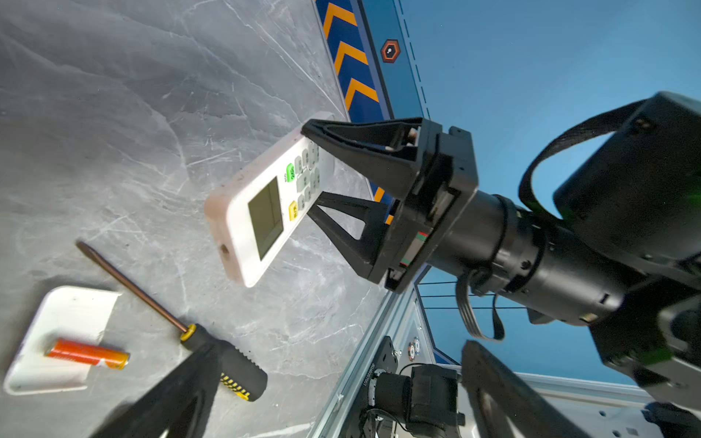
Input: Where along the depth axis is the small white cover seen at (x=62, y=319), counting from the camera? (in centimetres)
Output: approx. 15.2cm
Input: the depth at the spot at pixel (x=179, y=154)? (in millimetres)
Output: approx. 232mm
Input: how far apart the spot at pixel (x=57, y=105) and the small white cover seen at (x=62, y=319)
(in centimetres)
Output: approx. 13.9cm
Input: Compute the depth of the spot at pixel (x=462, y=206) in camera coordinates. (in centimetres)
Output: approx. 12.6cm
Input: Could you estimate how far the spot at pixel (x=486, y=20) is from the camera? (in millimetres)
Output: approx. 469mm
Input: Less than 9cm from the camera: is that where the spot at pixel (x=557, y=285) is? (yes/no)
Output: no
